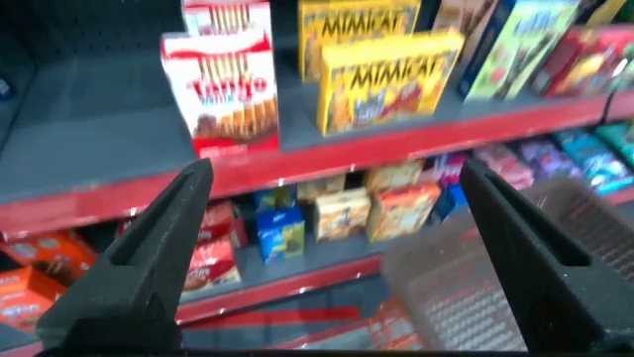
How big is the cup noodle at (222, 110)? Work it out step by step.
Physical span ≈ 13.2 cm
Endpoints: (215, 35), (227, 154)
Span in the image = √((227 - 215)² + (154 - 35)²) = 120 px
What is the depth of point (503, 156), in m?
1.002
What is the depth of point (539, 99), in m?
0.509
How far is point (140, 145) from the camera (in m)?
0.420
